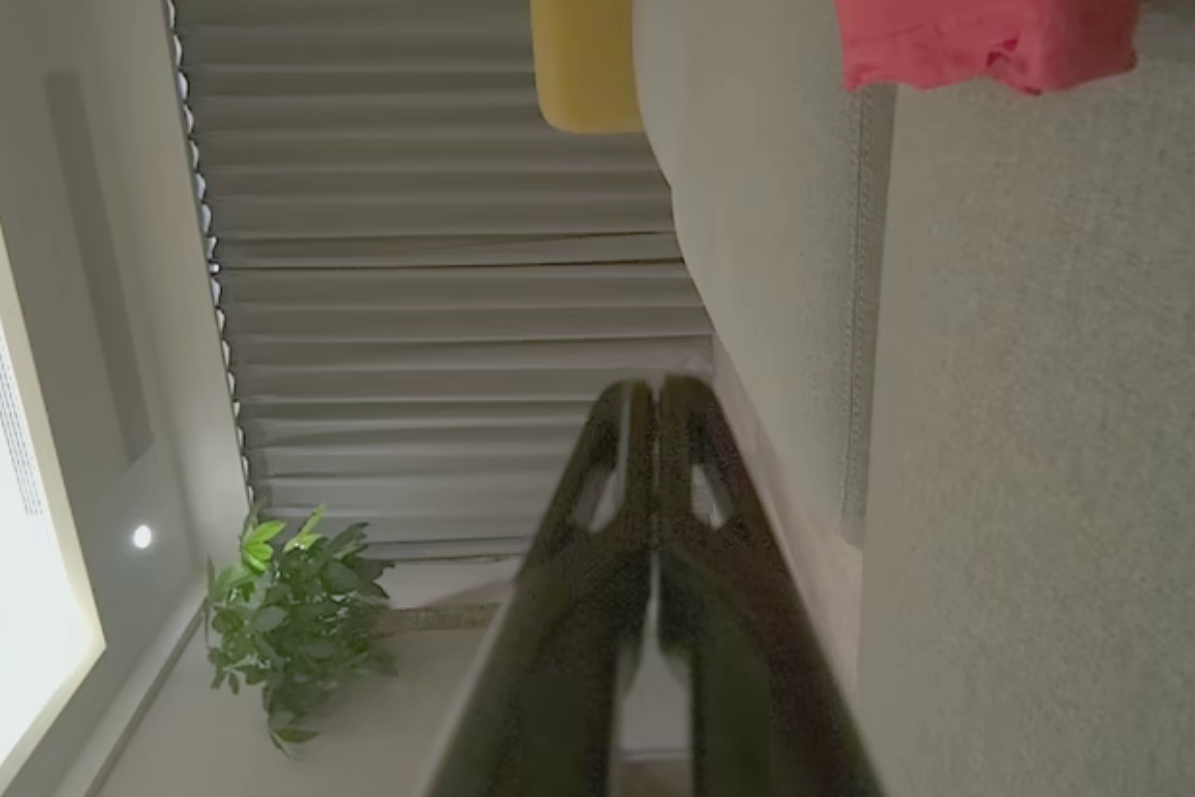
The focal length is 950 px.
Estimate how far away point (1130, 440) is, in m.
0.193
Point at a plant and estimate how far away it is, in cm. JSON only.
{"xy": [298, 600], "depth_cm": 333.9}
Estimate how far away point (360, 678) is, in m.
3.573
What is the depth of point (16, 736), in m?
2.897
